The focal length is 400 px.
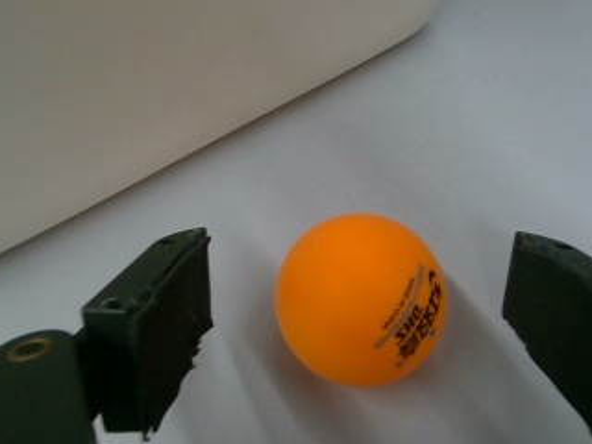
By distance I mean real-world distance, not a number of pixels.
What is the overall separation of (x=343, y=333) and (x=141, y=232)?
0.281 ft

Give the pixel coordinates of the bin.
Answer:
(111, 91)

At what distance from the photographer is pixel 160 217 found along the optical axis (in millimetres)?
140

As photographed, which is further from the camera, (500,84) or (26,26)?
(500,84)

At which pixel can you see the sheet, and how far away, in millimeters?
[574,119], 145 millimeters

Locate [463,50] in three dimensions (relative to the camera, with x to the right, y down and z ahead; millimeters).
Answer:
(73, -75, 171)

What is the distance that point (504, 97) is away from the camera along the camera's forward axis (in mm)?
154

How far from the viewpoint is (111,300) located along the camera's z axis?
6.4cm

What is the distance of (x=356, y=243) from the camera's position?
3.37 inches

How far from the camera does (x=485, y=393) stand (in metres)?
0.10

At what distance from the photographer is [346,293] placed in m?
0.08

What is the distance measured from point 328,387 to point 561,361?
0.06 m

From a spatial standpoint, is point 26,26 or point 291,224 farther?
point 291,224

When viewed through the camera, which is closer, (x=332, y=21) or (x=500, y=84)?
(x=332, y=21)

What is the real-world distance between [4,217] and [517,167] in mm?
162

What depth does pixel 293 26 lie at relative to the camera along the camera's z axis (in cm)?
12.6

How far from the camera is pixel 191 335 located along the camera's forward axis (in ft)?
0.27

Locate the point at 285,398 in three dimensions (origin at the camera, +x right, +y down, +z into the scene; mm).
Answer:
(-3, 46, 105)

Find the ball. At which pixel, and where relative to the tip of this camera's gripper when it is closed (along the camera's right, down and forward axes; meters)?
[361, 298], offset (-0.002, 0.009, -0.032)
